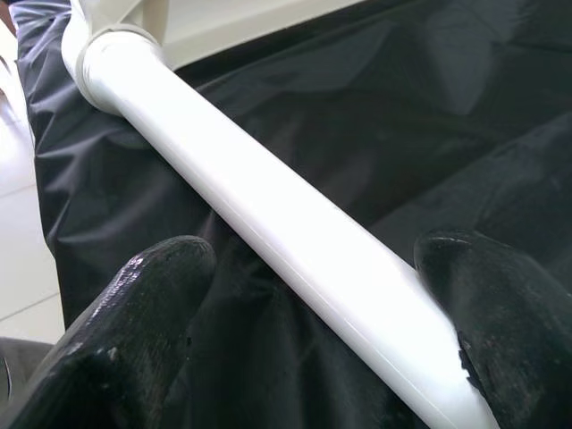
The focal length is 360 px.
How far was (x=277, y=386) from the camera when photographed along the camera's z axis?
106mm

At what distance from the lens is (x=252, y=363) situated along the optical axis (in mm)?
111

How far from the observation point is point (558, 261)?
118mm

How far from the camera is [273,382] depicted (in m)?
0.107

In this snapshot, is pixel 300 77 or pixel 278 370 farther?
pixel 300 77

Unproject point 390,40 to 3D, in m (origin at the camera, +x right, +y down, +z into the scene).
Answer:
(0.065, -0.104, 0.222)

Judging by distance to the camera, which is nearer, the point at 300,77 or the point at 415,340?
the point at 415,340

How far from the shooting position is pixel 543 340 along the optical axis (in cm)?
5.9

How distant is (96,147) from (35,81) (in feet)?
0.373

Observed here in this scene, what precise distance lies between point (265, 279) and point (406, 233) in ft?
0.174

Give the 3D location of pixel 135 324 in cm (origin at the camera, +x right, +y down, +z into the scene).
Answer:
(-2.6, 2.0, 6.2)

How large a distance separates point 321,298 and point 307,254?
0.043 ft

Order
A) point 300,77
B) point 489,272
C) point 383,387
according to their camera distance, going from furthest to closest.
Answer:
point 300,77, point 383,387, point 489,272

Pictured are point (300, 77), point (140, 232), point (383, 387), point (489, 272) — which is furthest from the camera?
point (300, 77)

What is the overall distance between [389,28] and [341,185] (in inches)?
5.76

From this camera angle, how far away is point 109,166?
0.174 meters

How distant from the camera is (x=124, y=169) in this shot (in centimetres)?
17.3

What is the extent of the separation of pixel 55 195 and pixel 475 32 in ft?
0.829

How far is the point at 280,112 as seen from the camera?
0.610 feet

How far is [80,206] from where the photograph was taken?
15.6 centimetres

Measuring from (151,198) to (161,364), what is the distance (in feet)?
0.338

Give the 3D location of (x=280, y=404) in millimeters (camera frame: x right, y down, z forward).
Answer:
(-2, 56, 103)

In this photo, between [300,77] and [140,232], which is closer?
[140,232]
